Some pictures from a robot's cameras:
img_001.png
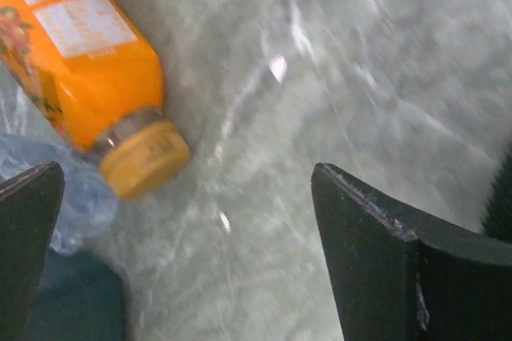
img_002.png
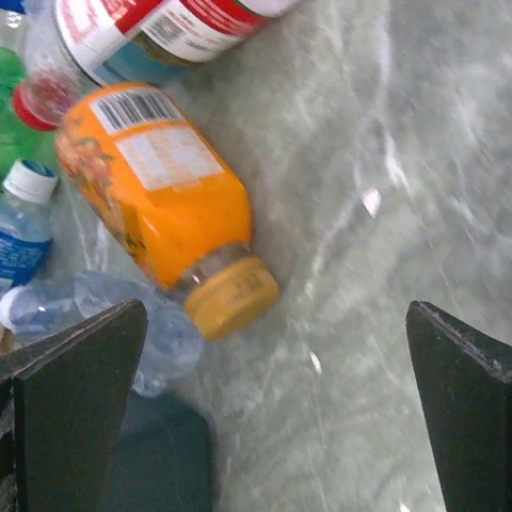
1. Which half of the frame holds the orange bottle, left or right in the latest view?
Left.
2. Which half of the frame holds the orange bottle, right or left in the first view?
Left.
